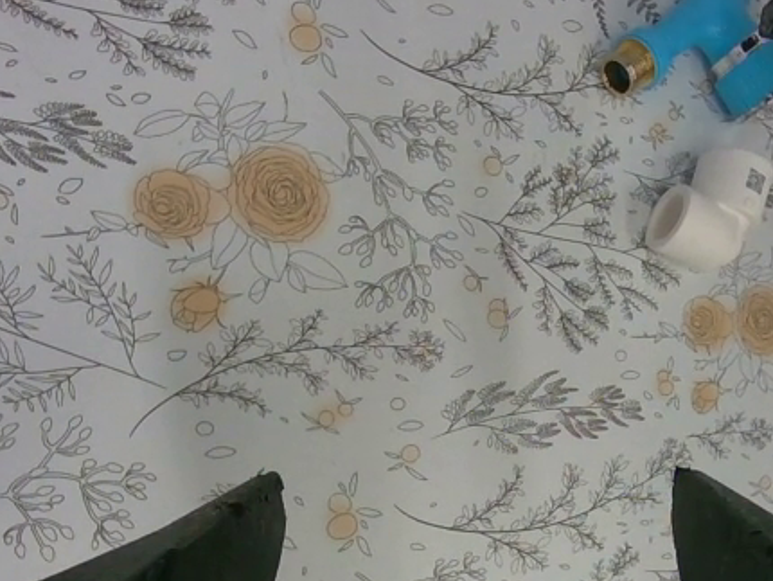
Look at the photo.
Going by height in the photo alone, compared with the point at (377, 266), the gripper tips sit lower.
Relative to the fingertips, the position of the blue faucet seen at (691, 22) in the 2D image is higher.
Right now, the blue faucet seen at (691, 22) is 29.3 centimeters from the gripper tips.
